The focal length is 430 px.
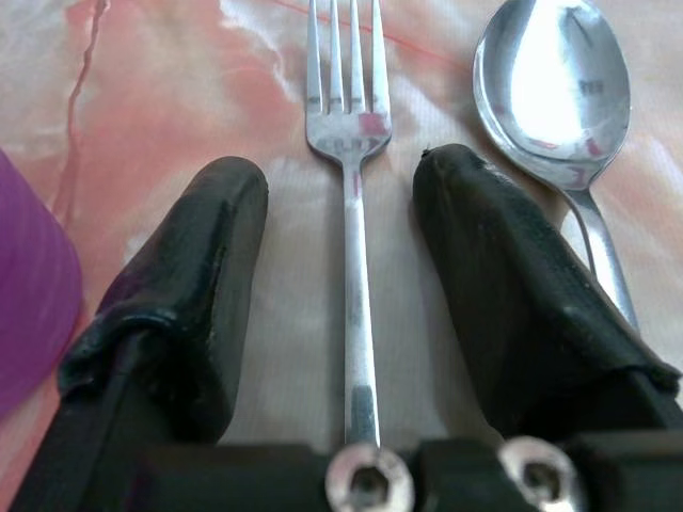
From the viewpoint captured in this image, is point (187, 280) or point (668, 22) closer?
point (187, 280)

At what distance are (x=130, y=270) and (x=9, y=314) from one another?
0.030m

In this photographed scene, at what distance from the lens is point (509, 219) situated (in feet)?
0.214

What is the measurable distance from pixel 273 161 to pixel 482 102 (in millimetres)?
58

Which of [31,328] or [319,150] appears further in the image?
[319,150]

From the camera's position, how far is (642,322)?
0.086 metres

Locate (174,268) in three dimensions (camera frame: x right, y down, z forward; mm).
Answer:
(-22, 3, 59)

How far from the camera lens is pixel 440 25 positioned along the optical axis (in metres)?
0.136

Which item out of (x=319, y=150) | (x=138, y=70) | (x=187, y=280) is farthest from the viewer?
(x=138, y=70)

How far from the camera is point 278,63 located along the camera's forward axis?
132 mm

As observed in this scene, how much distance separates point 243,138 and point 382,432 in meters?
0.084

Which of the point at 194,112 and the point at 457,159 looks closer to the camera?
the point at 457,159

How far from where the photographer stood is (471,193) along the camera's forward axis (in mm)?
75

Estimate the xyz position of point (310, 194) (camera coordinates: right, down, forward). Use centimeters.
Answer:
(-0.7, -1.3, 10.8)

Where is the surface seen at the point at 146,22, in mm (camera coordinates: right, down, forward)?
(-67, -78, 149)

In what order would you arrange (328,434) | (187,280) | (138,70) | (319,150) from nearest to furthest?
1. (187,280)
2. (328,434)
3. (319,150)
4. (138,70)

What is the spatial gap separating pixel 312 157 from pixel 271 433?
0.224ft

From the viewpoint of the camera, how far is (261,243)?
0.100 m

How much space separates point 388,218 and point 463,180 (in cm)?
2.8

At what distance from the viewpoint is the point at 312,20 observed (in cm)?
13.9

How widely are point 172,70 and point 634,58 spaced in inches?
5.32

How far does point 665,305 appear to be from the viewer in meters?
0.087

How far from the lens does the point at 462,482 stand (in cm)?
4.8
